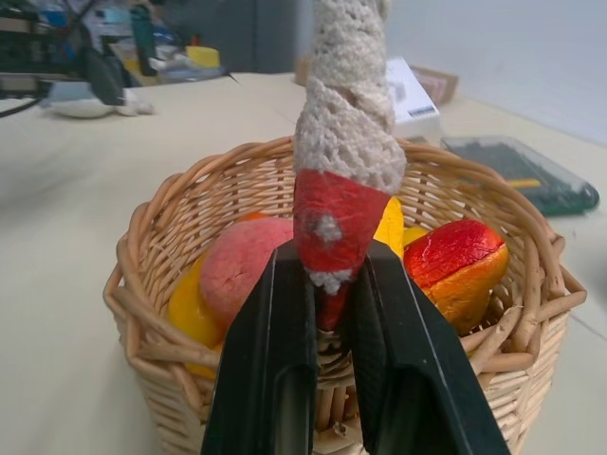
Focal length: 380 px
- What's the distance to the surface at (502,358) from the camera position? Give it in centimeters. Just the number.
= 10.2
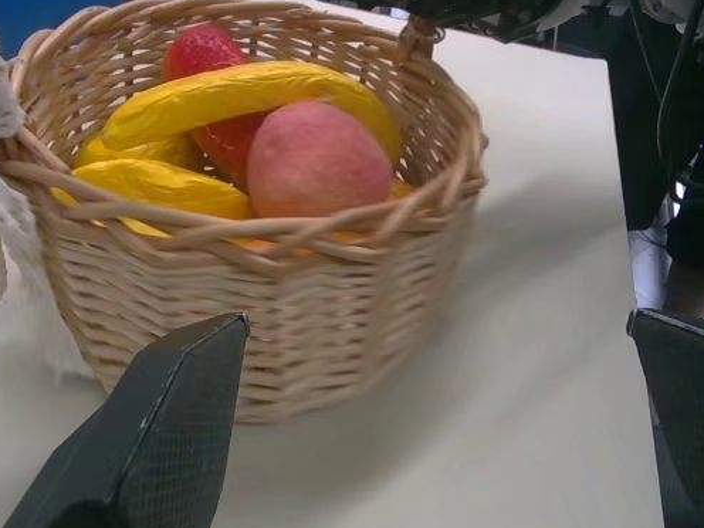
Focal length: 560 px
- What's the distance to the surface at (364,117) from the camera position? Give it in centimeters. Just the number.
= 28.1
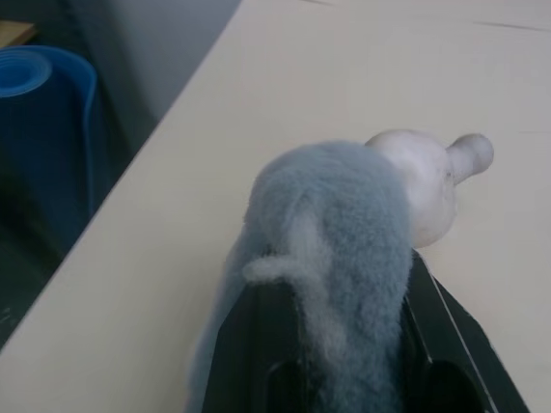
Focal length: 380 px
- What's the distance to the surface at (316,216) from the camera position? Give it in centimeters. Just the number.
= 7.1
